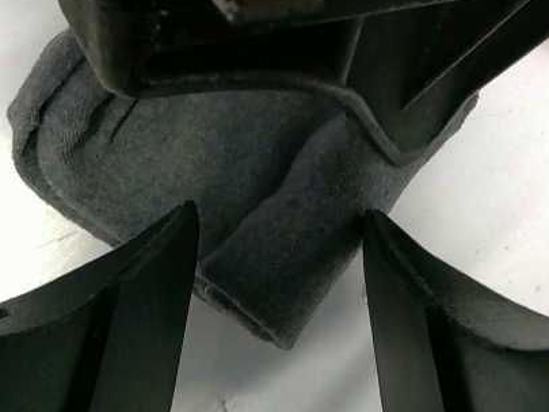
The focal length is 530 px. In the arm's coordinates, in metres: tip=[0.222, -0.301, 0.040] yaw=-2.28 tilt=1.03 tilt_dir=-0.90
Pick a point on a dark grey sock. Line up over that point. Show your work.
Dark grey sock: at (282, 174)
Going straight down, the gripper lands at: (279, 219)
Offset right in the picture ≈ 0.005 m
Offset up in the picture ≈ 0.015 m
Picture right, in the arm's axes = (cos(yaw), sin(yaw)) = (cos(-2.28), sin(-2.28)) = (-0.651, -0.759)
Picture up, in the arm's axes = (-sin(yaw), cos(yaw)) = (0.759, -0.651)
Move = offset right × picture right + offset up × picture up = 0.005 × (-0.651, -0.759) + 0.015 × (0.759, -0.651) = (0.008, -0.014) m
New position = tip + move = (0.222, -0.301) + (0.008, -0.014) = (0.230, -0.315) m
Length of the move = √(0.008² + (-0.014)²) = 0.016 m
Lined up before the move (within 0.02 m)? 0.016 < 0.02, so yes
